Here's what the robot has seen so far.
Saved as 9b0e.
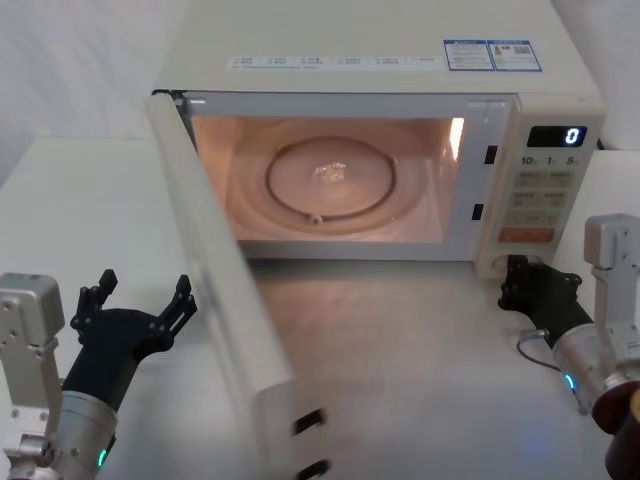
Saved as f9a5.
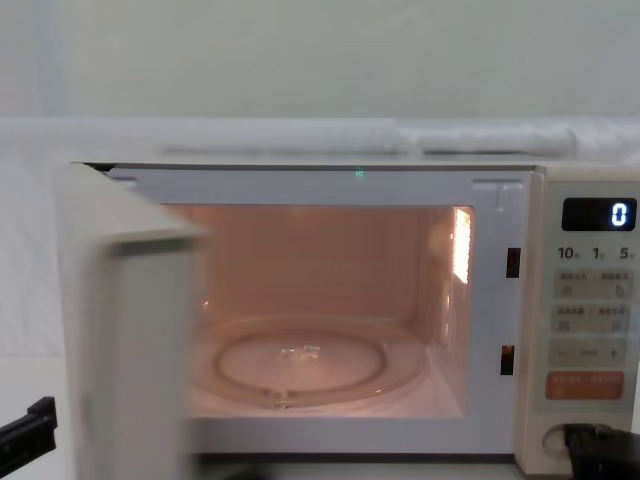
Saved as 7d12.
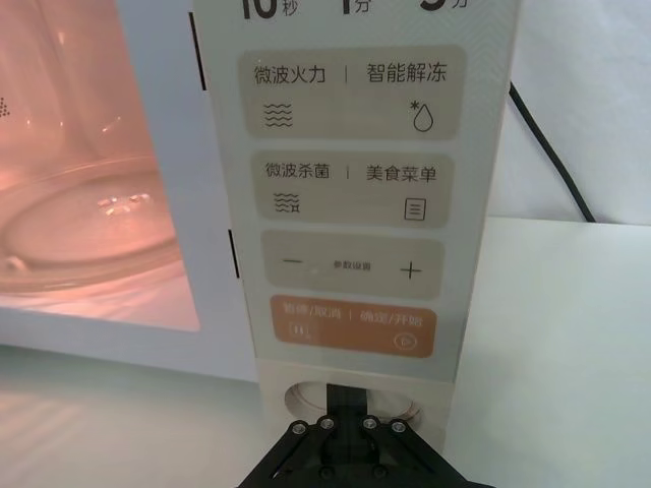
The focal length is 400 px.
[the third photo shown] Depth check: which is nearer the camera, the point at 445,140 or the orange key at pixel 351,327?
The point at 445,140
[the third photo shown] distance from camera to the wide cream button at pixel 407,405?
16.0 centimeters
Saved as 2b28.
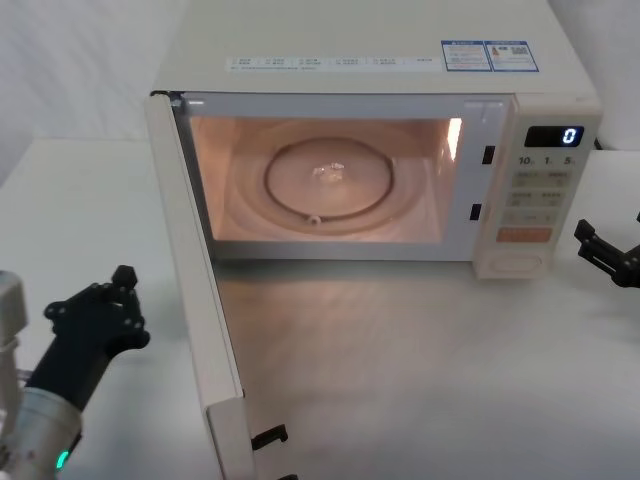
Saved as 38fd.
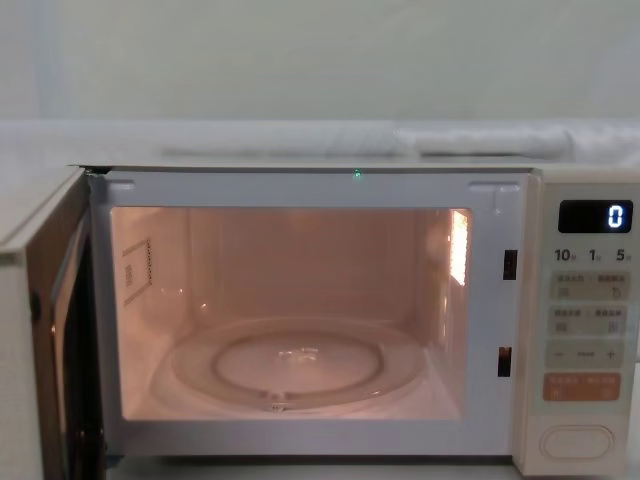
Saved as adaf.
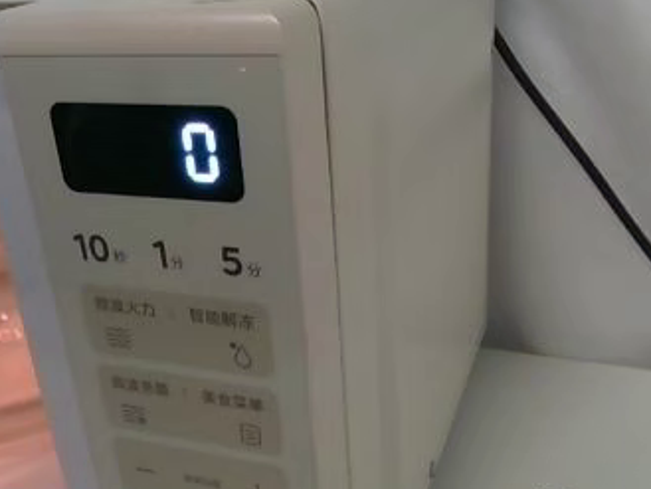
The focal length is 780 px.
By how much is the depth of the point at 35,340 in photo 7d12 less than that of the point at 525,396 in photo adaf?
22.9 centimeters
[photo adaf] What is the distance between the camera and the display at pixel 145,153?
19.6 centimeters
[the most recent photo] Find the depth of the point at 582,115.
43.8 centimeters
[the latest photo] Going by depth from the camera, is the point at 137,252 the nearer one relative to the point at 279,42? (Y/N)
N
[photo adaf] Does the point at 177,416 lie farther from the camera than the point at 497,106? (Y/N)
N
